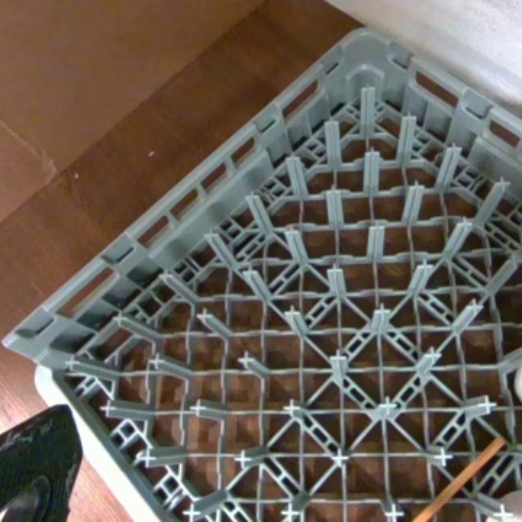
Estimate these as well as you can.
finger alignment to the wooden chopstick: 138mm to the right; 260mm down
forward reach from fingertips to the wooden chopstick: 208mm
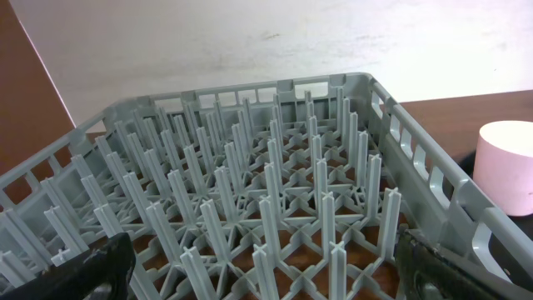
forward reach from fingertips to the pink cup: 163mm
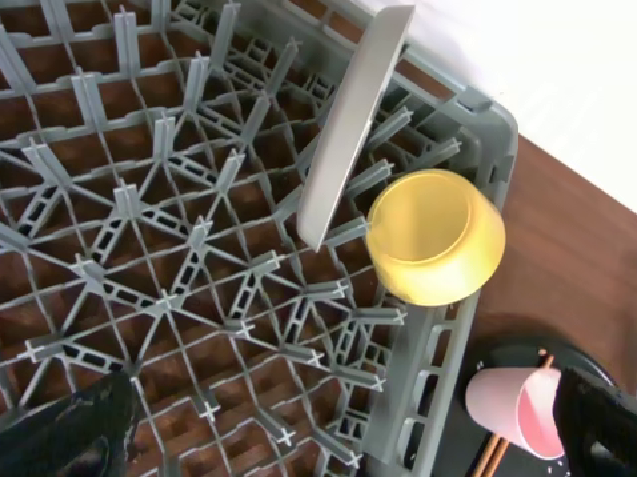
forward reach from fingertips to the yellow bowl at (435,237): 233mm
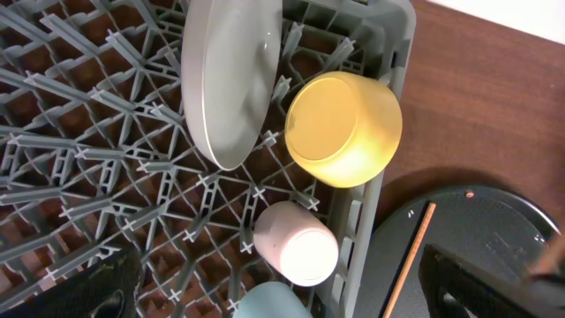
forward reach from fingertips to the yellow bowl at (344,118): 171mm
